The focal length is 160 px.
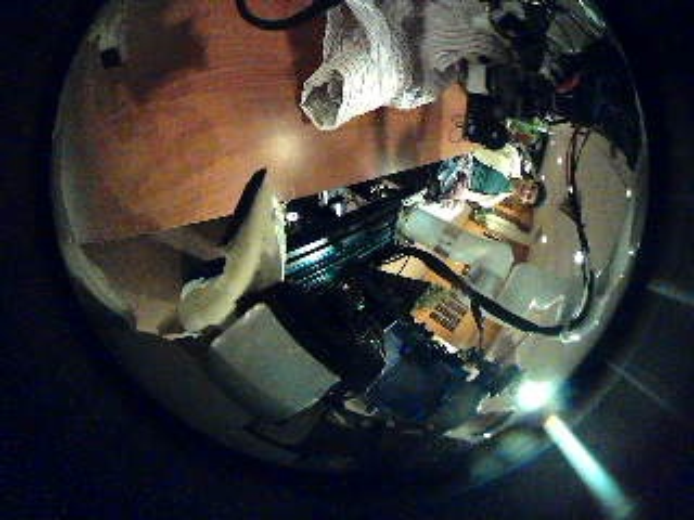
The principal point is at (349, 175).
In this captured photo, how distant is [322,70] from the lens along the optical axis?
0.431 ft

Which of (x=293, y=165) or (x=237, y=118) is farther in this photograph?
(x=293, y=165)

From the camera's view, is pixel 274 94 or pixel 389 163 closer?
pixel 274 94

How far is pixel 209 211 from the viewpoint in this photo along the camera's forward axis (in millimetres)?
126

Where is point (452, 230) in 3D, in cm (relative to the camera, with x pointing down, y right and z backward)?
(14.3, 26.5, -36.9)

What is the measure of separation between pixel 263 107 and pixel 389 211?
372 millimetres

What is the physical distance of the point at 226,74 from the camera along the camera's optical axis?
10.3 centimetres

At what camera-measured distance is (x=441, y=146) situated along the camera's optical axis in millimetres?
374

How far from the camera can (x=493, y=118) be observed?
0.477 ft

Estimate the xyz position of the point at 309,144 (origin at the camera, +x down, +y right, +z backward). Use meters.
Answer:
(-0.034, -0.044, -0.173)

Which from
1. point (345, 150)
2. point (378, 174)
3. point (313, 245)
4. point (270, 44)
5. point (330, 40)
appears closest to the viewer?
point (270, 44)

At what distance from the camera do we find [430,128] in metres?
0.319

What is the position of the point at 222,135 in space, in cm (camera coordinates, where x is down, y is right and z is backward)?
(-3.5, -11.1, -11.8)

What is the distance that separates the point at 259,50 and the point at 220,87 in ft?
0.156

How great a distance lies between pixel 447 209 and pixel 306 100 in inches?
37.82

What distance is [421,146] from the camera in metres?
0.315

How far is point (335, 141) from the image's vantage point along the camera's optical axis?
0.631ft

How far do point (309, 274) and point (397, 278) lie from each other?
276 mm

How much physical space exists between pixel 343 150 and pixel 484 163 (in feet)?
3.997

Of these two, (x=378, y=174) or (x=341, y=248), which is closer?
(x=378, y=174)

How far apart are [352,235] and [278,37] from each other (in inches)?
14.20

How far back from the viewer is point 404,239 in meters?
0.490

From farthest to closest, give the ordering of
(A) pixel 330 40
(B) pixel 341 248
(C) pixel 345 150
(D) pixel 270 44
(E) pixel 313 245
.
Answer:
(B) pixel 341 248
(E) pixel 313 245
(C) pixel 345 150
(A) pixel 330 40
(D) pixel 270 44
